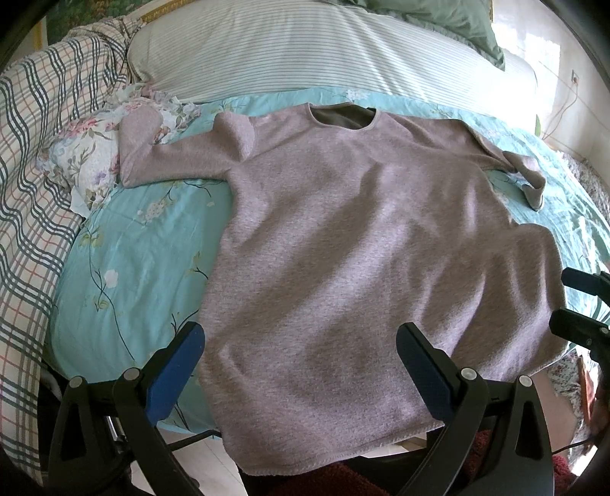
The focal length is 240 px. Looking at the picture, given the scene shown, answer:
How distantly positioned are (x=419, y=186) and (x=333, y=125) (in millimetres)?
218

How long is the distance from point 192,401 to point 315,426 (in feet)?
0.39

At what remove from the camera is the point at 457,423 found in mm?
42

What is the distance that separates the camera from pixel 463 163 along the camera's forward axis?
13.85 inches

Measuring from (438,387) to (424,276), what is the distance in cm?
18.8

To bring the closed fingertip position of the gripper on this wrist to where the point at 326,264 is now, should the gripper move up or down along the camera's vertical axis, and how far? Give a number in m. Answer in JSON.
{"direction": "up", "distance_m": 0.026}

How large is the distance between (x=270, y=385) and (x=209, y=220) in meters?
0.23

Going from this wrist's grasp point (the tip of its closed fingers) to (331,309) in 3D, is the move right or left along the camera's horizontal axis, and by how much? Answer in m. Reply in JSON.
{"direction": "right", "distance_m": 0.029}

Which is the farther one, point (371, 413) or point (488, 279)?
point (488, 279)

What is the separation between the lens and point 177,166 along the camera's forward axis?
40.5 cm

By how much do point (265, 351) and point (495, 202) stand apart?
39.2 centimetres

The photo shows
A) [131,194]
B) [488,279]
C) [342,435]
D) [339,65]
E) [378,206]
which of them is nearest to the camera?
[342,435]

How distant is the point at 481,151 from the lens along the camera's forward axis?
377mm

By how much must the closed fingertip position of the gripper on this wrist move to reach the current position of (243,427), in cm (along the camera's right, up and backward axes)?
(-4.2, -9.3, -0.8)

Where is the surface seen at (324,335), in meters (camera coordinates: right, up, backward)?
(0.022, -0.071, -0.202)

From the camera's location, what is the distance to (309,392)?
0.586 feet

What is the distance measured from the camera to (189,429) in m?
0.17

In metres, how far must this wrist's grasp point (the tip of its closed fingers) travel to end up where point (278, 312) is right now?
0.09

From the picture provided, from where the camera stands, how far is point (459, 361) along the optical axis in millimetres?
174

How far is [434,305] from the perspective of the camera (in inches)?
8.13

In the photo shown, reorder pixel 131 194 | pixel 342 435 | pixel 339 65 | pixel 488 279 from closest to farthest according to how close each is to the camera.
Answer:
1. pixel 342 435
2. pixel 488 279
3. pixel 131 194
4. pixel 339 65

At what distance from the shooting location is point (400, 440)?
0.15m

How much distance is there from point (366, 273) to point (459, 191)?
0.24 m

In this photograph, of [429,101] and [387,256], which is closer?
[387,256]

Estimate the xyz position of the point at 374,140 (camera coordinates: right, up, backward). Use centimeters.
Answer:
(14.8, 23.0, -41.4)

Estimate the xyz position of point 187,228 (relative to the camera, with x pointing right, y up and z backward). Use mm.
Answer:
(-161, 39, -309)

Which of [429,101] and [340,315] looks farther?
[429,101]
